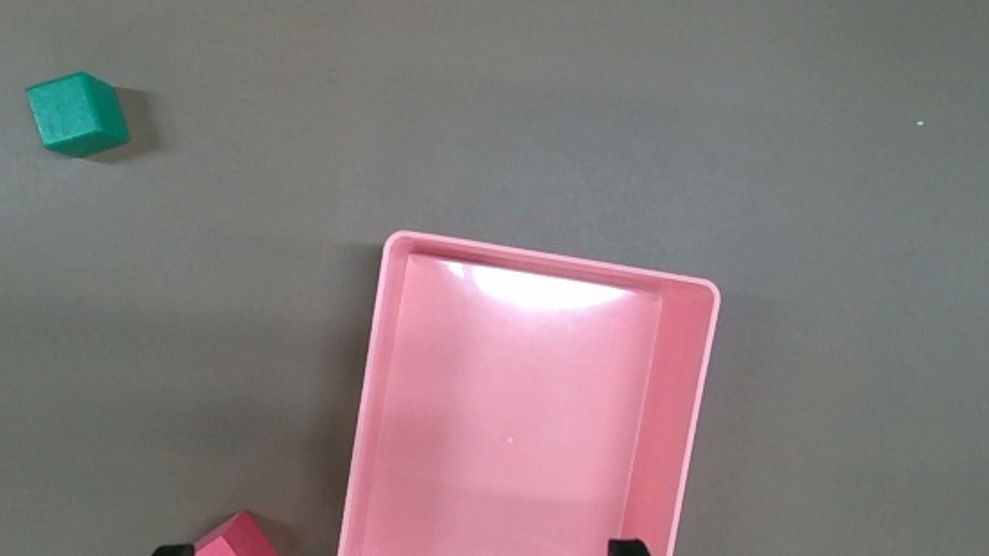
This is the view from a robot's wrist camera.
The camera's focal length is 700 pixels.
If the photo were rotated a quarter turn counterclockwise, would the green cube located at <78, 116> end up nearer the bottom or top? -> bottom
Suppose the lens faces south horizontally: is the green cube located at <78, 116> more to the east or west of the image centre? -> east
